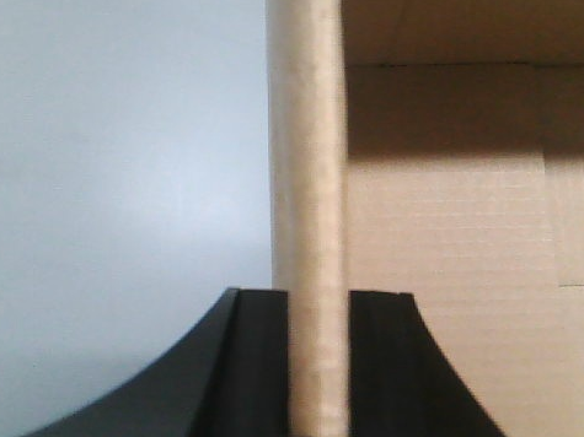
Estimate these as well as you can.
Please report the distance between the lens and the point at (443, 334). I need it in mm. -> approx. 288 millimeters
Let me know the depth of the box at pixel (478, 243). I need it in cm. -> approx. 29.9 centimeters
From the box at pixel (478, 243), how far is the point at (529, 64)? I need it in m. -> approx. 0.109 meters
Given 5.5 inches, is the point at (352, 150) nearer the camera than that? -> no
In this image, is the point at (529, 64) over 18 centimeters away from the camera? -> yes
